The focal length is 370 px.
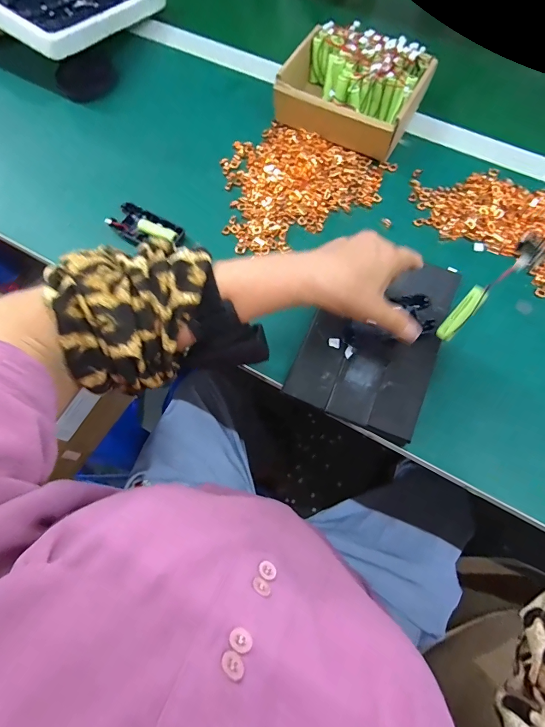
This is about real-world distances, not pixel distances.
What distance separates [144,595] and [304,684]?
0.301 feet

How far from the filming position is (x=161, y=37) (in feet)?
1.925

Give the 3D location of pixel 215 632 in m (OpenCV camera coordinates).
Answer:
(-0.029, 0.137, 0.188)

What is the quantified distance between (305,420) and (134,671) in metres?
0.941

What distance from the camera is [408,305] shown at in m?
0.385

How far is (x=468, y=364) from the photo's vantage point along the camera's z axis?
1.477 ft

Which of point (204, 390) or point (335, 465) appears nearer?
point (204, 390)

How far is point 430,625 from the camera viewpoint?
0.497 metres

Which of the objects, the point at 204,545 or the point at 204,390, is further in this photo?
the point at 204,390

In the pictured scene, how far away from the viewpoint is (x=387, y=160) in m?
0.480

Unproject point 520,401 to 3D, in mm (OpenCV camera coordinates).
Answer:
(280, 43, 415)

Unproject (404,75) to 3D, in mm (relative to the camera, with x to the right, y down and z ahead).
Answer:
(163, -356, 454)

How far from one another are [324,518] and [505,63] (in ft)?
4.167

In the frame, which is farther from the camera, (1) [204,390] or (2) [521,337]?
(1) [204,390]

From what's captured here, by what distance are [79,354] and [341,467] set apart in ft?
3.072

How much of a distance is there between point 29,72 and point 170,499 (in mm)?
668

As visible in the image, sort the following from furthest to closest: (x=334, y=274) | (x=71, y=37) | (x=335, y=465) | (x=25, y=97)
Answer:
(x=335, y=465) → (x=25, y=97) → (x=71, y=37) → (x=334, y=274)

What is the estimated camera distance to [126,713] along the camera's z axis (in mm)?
140

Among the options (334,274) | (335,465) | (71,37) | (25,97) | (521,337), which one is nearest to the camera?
(334,274)

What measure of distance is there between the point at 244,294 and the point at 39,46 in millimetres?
505

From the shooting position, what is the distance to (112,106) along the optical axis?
543mm

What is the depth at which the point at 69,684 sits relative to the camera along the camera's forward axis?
138mm

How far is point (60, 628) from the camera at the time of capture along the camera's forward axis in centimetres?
15.1
